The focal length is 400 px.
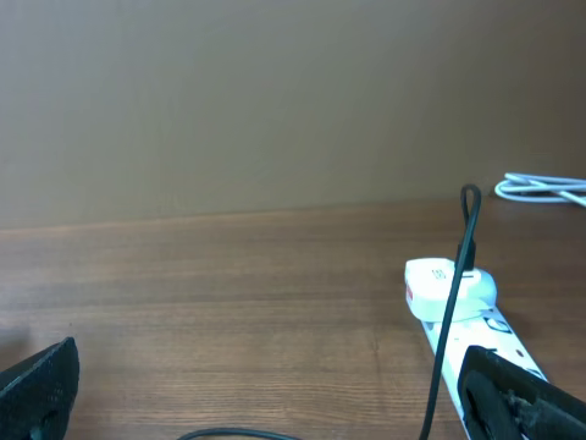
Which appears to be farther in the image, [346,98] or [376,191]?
[376,191]

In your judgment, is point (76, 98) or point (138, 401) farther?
point (76, 98)

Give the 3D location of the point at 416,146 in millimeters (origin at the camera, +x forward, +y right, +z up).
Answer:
(584, 179, 107)

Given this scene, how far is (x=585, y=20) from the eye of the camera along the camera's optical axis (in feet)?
1.684

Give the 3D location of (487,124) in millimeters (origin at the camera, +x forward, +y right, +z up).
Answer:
(571, 273, 135)

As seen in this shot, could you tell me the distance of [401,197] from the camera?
62.0 centimetres

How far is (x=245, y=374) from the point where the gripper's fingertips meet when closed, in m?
0.259

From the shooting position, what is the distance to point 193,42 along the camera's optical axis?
1.701 ft

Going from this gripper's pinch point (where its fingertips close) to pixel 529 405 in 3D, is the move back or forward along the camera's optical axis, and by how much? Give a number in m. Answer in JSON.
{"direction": "back", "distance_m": 0.021}

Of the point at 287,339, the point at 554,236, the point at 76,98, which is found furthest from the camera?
the point at 76,98

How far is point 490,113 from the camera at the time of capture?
564 mm

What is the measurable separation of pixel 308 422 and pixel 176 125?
437 mm

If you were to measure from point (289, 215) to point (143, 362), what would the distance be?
32.0 centimetres

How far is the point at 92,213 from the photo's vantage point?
2.062 feet

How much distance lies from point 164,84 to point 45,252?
0.298 metres

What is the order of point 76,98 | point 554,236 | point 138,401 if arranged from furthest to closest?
point 76,98 > point 554,236 > point 138,401

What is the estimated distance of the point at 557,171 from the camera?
23.71 inches

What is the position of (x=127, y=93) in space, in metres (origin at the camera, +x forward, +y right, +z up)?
(0.545, -0.234, 0.179)

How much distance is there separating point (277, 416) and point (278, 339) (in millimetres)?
82

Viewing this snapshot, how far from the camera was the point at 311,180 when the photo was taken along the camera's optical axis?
1.990ft

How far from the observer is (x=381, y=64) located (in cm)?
53.5

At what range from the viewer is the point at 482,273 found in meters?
0.348

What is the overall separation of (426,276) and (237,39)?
38.2 cm

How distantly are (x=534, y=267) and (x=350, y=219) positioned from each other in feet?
0.759

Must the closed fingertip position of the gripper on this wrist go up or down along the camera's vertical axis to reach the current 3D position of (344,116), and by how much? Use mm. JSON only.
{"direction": "up", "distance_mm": 180}

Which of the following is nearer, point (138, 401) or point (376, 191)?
point (138, 401)

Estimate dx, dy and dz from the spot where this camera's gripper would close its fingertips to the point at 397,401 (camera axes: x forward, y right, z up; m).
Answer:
(0.207, 0.084, -0.102)
